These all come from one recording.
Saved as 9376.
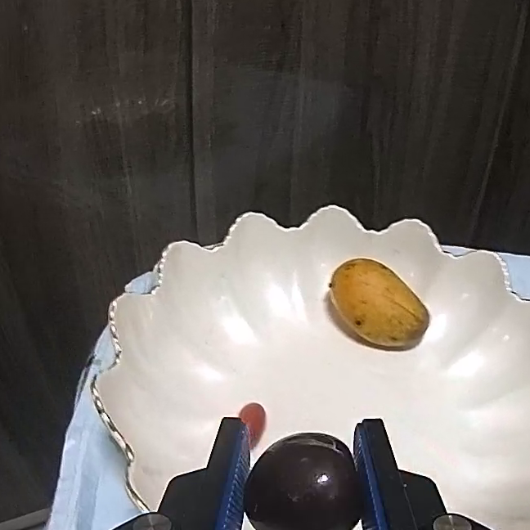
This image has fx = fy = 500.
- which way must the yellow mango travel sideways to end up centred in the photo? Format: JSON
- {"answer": "left"}
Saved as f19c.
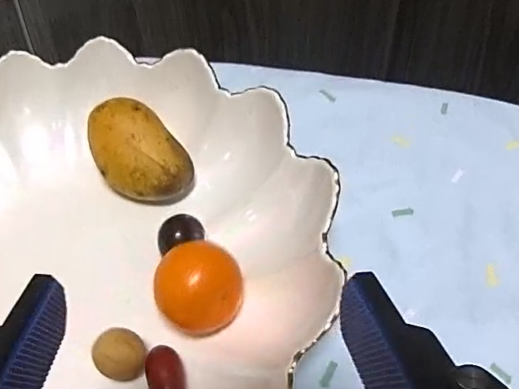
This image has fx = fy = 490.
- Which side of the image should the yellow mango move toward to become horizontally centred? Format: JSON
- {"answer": "right"}
